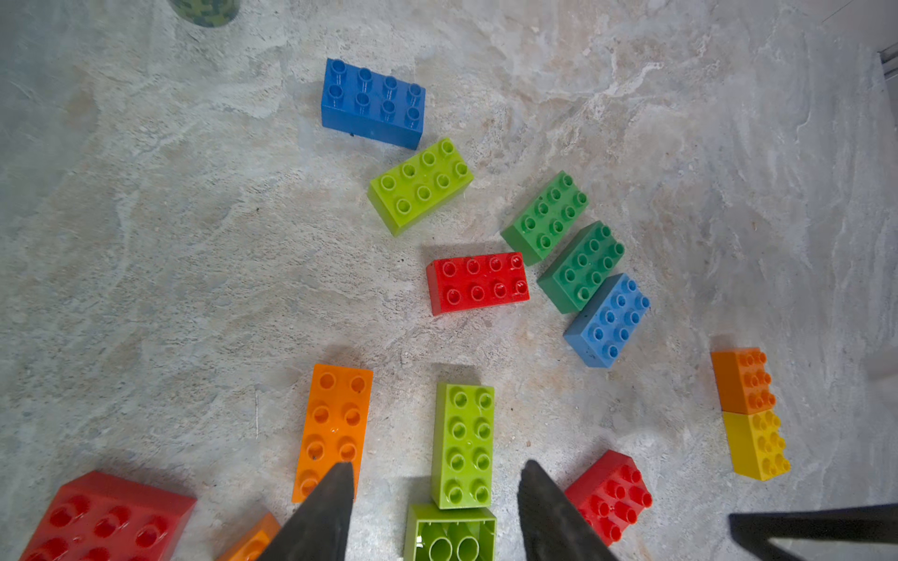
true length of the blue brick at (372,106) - 60 mm
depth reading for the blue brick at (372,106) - 193 mm
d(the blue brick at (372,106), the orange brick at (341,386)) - 157 mm
